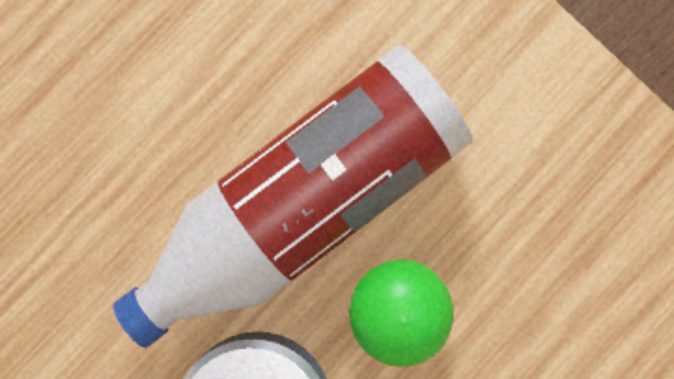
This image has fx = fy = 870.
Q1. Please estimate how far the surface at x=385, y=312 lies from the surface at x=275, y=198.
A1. roughly 0.081 m

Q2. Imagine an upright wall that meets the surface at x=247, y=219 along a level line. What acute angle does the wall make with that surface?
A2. roughly 80 degrees

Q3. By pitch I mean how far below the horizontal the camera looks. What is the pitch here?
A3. roughly 88 degrees

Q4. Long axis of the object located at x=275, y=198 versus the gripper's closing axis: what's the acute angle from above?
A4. roughly 38 degrees

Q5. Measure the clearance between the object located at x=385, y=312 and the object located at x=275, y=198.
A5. roughly 0.021 m

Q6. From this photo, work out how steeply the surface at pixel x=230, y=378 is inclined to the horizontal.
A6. roughly 0 degrees

